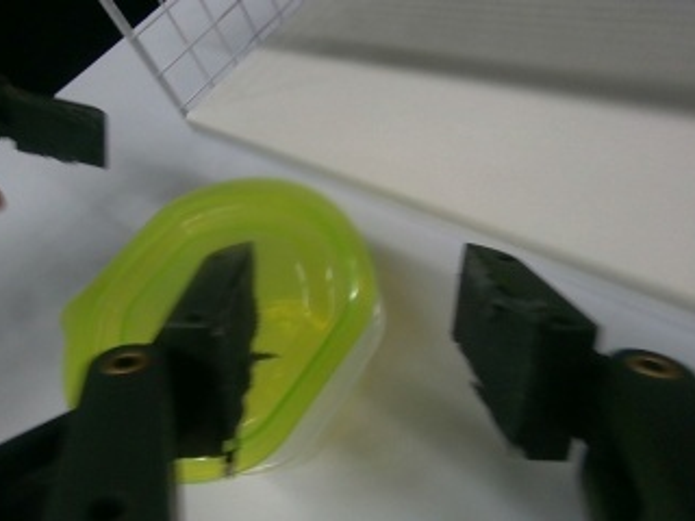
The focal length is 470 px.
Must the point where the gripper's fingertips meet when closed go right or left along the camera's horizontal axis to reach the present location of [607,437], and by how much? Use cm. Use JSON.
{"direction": "right", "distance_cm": 3.6}

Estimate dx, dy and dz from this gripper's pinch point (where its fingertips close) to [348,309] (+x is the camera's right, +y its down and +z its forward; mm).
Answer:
(0, 7, 20)

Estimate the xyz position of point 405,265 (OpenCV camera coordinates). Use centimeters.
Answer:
(2.5, 0.2, 21.0)

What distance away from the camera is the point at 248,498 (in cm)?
17.1

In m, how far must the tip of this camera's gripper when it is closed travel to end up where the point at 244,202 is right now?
0.074

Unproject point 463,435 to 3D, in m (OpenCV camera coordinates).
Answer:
(0.039, 0.060, 0.164)

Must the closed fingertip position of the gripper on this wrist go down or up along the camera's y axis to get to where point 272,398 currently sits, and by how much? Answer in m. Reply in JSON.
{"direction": "down", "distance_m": 0.031}

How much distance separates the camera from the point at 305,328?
13.8 cm

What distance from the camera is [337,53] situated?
29.5 cm

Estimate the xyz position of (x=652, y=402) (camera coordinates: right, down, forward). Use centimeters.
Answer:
(3.9, 1.8, 6.4)

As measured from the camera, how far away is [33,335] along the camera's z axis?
0.824 ft

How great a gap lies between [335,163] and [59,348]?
0.577 feet

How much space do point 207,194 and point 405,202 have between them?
0.295 feet

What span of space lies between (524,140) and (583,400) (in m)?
0.160

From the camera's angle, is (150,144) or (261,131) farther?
(150,144)

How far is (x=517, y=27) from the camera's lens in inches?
10.11

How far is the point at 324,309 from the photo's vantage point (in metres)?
0.139

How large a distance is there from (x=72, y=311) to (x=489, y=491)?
0.153 m

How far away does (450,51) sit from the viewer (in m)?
0.263

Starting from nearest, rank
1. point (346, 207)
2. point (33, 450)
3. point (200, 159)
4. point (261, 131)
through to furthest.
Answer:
point (33, 450) < point (346, 207) < point (261, 131) < point (200, 159)

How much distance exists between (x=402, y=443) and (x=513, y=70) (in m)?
0.184

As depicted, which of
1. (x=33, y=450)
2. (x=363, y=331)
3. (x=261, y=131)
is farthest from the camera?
(x=261, y=131)

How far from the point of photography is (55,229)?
30.2 cm

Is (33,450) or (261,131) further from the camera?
(261,131)

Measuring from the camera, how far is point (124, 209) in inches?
11.53

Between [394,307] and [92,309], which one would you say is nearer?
[92,309]

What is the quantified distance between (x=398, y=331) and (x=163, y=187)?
0.187 meters
